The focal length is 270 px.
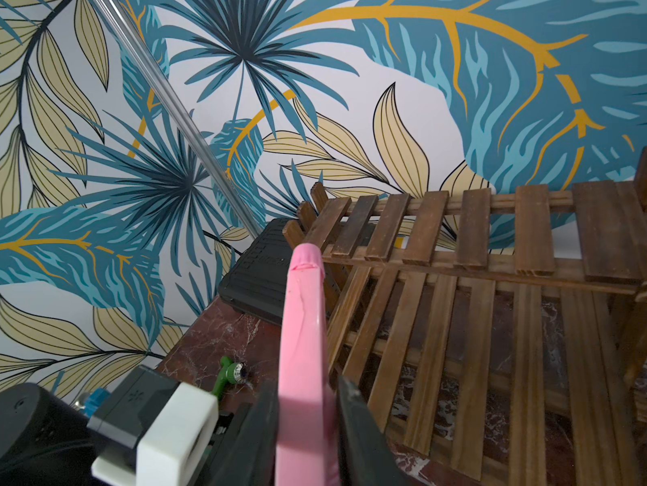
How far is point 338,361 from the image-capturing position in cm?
37.3

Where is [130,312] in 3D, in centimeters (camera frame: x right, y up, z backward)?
(-50.4, -16.8, -68.4)

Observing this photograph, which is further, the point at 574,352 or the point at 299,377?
the point at 574,352

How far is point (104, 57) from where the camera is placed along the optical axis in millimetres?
588

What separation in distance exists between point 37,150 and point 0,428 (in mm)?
618

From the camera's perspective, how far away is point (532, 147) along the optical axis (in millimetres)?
401

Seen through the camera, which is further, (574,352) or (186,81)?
(186,81)

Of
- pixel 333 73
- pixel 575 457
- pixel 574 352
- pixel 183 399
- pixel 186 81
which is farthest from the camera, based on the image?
pixel 186 81

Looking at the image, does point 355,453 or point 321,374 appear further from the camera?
point 321,374

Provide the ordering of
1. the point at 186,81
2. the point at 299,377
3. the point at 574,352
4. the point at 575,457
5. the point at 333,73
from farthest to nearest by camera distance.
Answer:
the point at 186,81 → the point at 333,73 → the point at 574,352 → the point at 575,457 → the point at 299,377

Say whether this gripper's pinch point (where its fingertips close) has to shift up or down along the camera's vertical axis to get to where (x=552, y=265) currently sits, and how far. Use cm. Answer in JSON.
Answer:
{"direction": "up", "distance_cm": 3.4}

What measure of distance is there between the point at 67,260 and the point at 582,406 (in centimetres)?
85.5

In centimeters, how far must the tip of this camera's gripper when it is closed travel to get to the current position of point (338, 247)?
22.0

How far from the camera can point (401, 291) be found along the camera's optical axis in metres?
0.404

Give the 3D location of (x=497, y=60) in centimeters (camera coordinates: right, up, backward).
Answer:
(22.1, 21.6, -35.8)

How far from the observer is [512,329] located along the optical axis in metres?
0.315

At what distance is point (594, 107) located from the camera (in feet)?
1.131

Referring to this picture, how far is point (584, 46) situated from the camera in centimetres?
31.6

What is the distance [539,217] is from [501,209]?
0.038m

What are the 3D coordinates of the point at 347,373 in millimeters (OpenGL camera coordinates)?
(28, -147, -335)

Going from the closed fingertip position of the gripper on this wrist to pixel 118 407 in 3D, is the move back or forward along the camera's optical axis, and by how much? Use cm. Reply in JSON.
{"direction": "forward", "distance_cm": 2.1}

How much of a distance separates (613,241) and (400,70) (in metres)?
0.334

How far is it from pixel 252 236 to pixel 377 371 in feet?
2.379

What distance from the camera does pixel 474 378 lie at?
0.938ft

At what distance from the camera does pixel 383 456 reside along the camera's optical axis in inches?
2.49

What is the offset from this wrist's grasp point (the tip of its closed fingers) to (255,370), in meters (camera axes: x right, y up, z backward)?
(-0.140, -0.201, -0.475)

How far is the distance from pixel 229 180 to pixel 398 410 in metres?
0.752
